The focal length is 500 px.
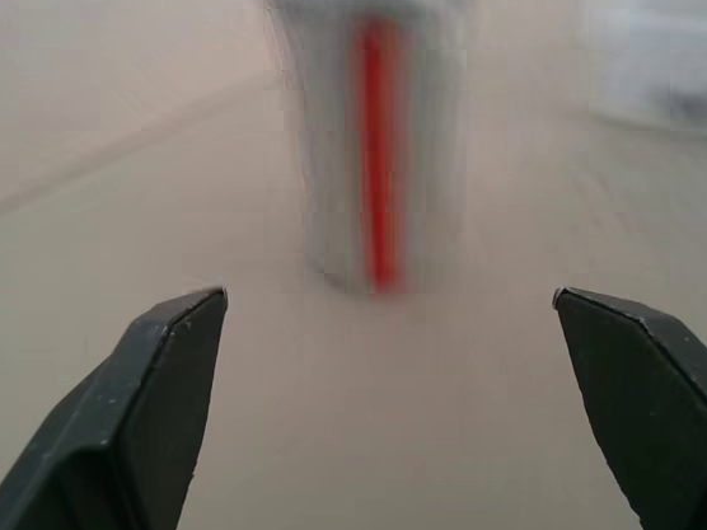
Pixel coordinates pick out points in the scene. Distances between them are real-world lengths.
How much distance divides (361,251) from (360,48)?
0.234 ft

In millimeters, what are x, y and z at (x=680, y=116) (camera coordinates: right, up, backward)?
(159, 73, -245)

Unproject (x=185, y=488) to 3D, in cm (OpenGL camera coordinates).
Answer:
(-2.5, -3.4, -7.4)

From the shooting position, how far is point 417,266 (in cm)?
18.7

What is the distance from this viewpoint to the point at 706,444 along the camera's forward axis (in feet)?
0.207

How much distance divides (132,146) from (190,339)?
213 millimetres

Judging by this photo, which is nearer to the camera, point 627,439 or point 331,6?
point 627,439

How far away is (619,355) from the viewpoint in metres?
0.081

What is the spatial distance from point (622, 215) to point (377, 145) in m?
0.119

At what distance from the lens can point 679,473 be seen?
67 mm

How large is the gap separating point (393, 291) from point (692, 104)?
18.7 cm

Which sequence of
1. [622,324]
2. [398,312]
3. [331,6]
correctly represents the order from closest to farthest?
[622,324] < [331,6] < [398,312]

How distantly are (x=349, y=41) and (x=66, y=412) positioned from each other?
11.1cm

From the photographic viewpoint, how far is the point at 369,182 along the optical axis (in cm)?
16.2

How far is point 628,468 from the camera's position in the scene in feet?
0.252

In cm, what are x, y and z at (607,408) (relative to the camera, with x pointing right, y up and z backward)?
(4.3, -2.4, -8.4)

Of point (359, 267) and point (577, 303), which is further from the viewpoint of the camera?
point (359, 267)

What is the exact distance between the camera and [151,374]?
0.214 feet

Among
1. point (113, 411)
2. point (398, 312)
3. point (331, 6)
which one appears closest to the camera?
point (113, 411)

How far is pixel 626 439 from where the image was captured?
0.255 ft

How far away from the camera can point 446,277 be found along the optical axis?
0.601ft

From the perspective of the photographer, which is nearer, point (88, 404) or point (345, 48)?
point (88, 404)

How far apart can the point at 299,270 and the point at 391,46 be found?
0.281 ft
